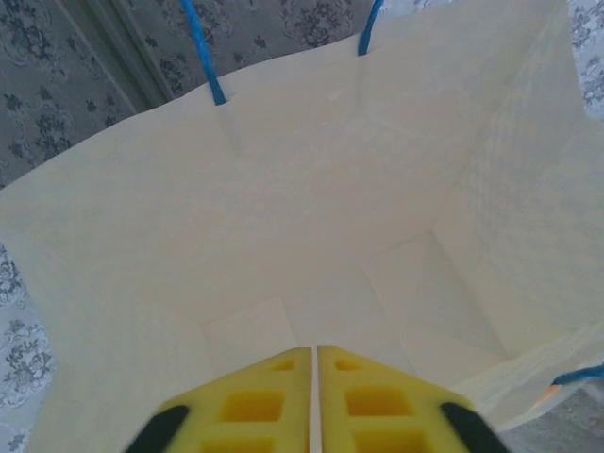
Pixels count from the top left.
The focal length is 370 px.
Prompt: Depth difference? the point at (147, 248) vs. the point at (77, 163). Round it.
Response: 8cm

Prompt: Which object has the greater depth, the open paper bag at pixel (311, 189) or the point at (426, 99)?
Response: the open paper bag at pixel (311, 189)

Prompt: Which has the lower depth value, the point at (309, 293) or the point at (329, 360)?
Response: the point at (329, 360)

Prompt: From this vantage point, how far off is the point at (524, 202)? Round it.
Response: 27cm

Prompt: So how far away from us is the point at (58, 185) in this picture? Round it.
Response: 16cm

